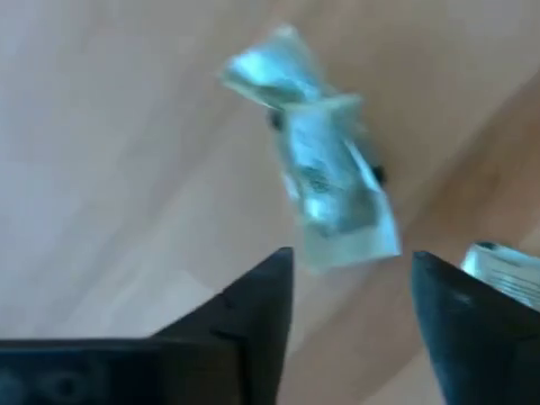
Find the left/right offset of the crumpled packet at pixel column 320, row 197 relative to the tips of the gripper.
left: 1.2 cm
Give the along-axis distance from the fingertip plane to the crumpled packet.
2.4 cm
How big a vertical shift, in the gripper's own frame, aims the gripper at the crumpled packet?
up: 1.5 cm
